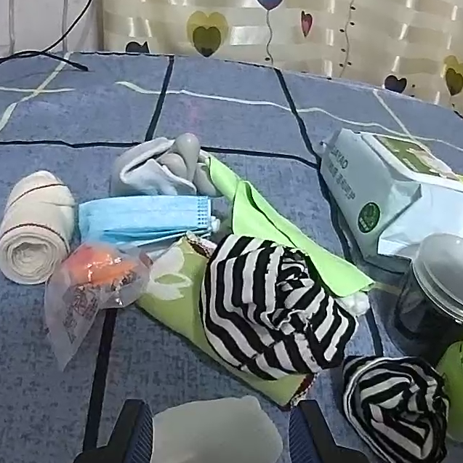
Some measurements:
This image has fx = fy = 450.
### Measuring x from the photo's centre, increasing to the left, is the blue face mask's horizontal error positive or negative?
positive

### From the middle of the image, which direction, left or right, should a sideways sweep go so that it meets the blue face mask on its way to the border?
left

